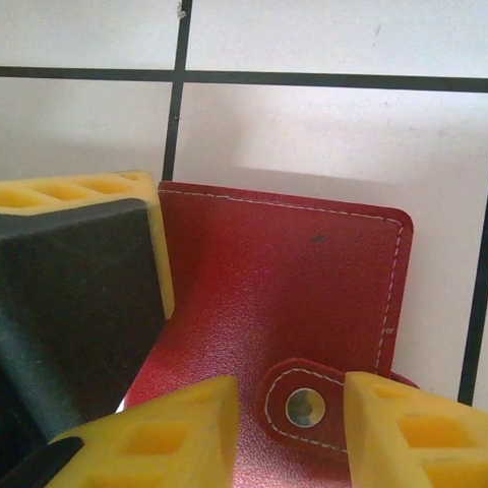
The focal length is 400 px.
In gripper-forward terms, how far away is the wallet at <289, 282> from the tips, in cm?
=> 2.2 cm
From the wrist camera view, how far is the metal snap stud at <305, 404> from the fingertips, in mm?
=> 9 mm
